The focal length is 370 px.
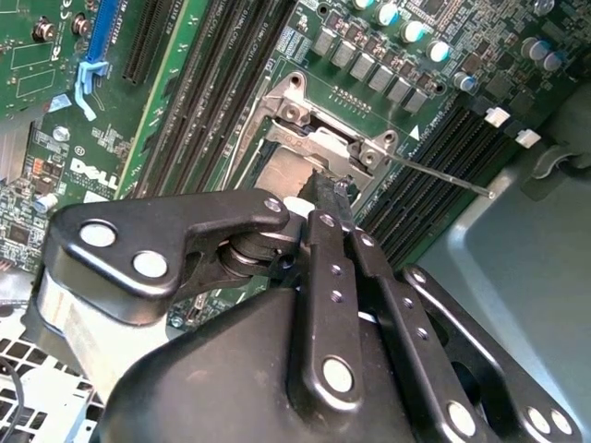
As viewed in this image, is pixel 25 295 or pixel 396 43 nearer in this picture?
pixel 396 43

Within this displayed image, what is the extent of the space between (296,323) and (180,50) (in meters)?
0.126

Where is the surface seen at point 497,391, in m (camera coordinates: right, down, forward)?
(0.049, 0.041, 0.087)

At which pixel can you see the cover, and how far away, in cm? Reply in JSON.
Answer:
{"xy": [309, 147], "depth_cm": 17.8}

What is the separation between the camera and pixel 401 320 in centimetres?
8.5

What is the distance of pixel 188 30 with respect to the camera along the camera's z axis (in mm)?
149

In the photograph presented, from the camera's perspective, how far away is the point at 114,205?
7.7 centimetres

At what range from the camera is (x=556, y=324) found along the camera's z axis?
0.140 m

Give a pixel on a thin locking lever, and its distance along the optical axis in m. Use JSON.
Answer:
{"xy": [443, 176], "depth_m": 0.194}

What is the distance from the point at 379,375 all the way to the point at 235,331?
32 mm

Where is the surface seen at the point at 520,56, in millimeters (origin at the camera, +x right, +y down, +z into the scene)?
(105, -76, 168)

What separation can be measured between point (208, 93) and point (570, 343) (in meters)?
0.182

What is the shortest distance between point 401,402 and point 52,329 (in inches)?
2.86

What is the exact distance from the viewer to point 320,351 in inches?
2.56

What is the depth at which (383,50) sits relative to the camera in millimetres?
166

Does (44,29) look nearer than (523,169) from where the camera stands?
Yes

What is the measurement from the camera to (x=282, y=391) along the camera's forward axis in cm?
6.2

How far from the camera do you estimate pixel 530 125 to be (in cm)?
18.4
